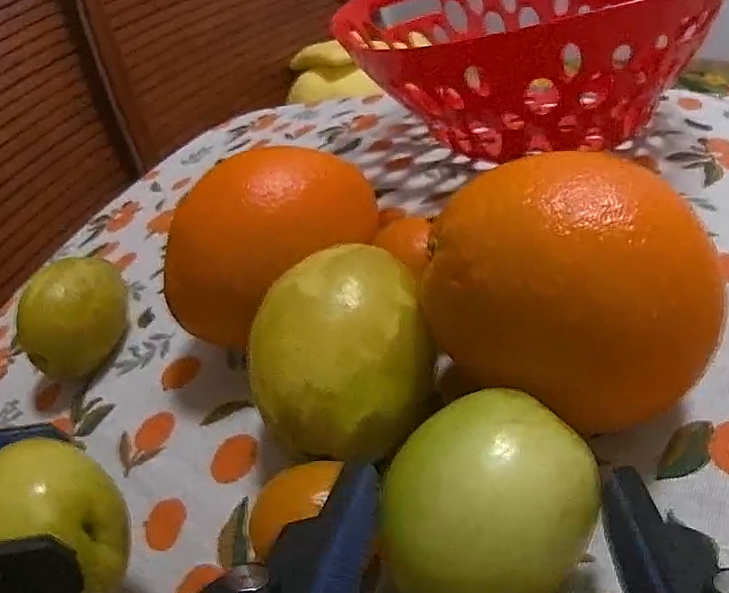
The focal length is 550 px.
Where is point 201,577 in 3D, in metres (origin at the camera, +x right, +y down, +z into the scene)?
(-0.056, 0.086, 0.155)

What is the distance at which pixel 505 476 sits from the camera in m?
0.102

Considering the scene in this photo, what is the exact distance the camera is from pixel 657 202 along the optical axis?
0.120 m

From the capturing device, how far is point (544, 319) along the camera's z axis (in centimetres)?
11.9

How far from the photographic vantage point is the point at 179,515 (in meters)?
0.179

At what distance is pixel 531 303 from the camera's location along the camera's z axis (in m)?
0.120

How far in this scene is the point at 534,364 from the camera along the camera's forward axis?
0.125 m

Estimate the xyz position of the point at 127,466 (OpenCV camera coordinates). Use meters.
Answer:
(-0.100, 0.066, 0.205)

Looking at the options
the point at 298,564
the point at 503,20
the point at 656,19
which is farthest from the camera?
the point at 503,20

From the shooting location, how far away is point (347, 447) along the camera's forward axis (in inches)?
5.75

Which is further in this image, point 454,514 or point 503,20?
point 503,20

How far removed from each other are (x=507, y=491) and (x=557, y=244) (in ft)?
0.181

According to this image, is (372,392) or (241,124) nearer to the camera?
(372,392)

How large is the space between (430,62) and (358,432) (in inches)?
6.63

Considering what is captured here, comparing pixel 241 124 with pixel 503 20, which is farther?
pixel 241 124

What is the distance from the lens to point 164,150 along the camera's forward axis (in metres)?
0.915

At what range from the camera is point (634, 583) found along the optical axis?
8.0 centimetres

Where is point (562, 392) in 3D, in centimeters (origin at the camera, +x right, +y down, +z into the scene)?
(4.7, 2.3, 12.5)

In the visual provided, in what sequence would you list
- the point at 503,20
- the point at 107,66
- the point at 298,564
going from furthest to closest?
the point at 107,66 → the point at 503,20 → the point at 298,564

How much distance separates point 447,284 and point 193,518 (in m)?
0.120

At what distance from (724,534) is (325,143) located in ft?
1.250

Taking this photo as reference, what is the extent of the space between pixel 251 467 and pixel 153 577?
5.4 centimetres

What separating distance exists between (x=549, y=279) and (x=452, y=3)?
0.380 meters
